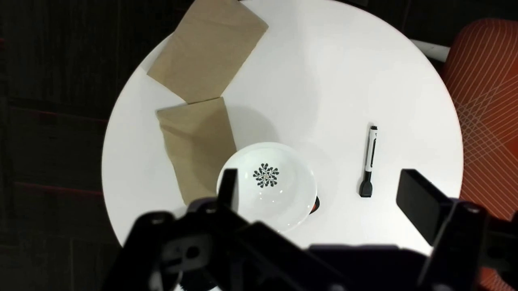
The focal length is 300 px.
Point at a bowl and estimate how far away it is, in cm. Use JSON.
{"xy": [275, 193], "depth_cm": 49.0}
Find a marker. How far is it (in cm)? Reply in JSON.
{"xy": [369, 161], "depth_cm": 48.5}
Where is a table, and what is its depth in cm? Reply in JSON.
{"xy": [344, 76], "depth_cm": 45.0}
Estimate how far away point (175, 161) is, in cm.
46.8
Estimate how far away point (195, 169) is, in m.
0.472
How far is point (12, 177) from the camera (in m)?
1.228
